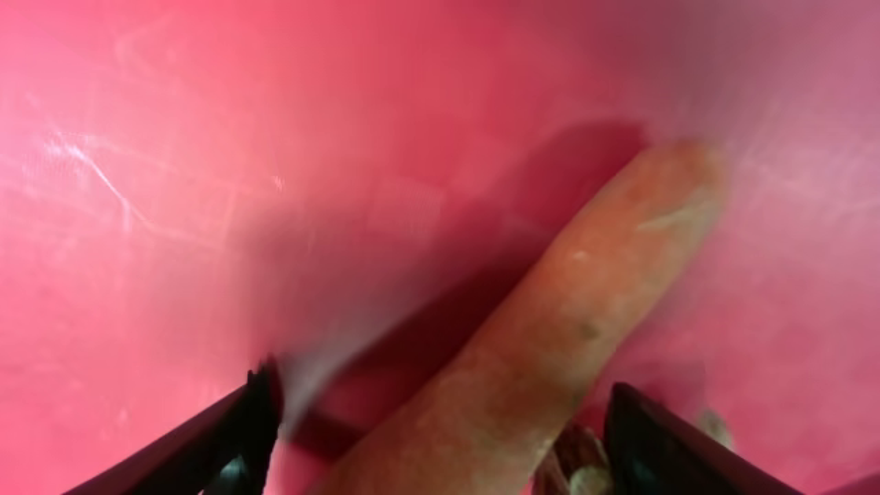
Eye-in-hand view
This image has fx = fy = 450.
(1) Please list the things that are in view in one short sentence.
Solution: An orange, carrot-like object, a pink-red surface, two dark gripper fingers and a small brown and pale item are in view.
(2) Left/right offset of the orange carrot at (552, 343) with respect to the end effector?
Solution: Right 0.020 m.
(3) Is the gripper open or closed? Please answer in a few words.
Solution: The gripper is open.
(4) To line the hand up with the spot at (585, 472), how far left or right, and how far up or down?
Solution: Right 0.032 m; down 0.013 m.
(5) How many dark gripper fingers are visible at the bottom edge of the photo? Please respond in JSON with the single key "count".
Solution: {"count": 2}
